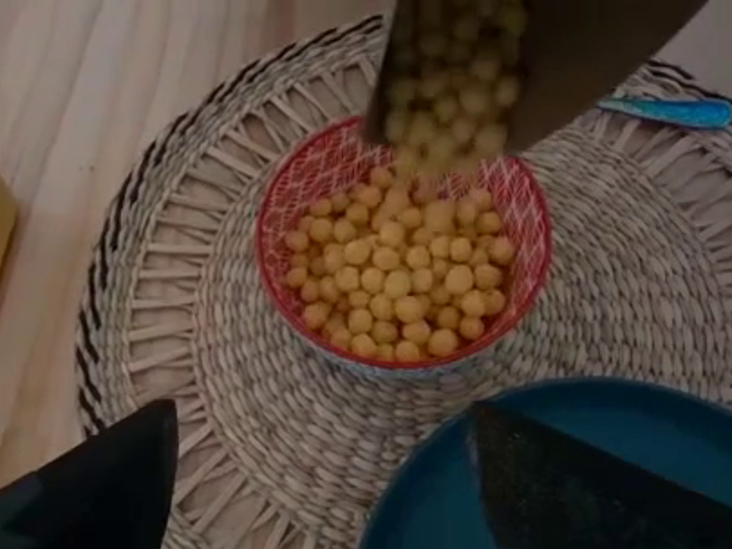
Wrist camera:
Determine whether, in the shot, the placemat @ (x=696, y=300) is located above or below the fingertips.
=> Above.
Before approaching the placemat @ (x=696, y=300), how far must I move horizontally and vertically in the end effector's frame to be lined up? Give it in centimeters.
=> Right: 18.6 cm and down: 2.5 cm.
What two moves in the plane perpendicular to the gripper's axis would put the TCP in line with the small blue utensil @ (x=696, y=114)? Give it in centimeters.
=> Right: 20.6 cm and up: 5.8 cm.
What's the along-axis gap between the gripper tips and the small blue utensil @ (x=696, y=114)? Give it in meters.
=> Roughly 0.226 m.
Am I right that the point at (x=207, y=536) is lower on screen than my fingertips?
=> Yes.
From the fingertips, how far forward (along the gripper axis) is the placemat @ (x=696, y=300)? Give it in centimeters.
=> Roughly 16.7 cm.
